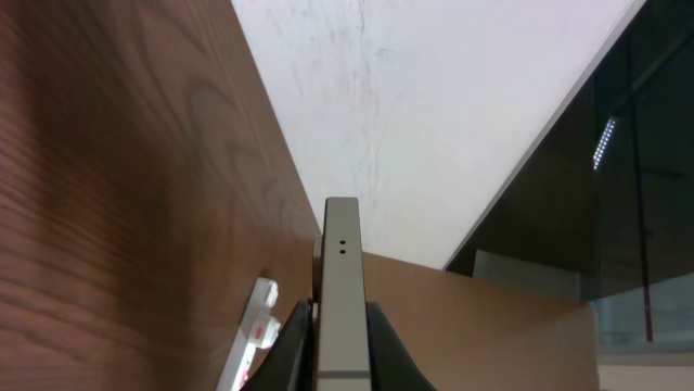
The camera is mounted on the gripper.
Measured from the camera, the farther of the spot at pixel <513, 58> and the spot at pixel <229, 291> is the spot at pixel <229, 291>.
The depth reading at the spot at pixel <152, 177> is 31.0 cm.
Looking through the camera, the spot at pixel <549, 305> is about 93.9 cm away.
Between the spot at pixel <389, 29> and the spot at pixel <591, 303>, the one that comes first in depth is the spot at pixel <389, 29>.
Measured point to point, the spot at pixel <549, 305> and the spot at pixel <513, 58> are 83.0 cm apart.
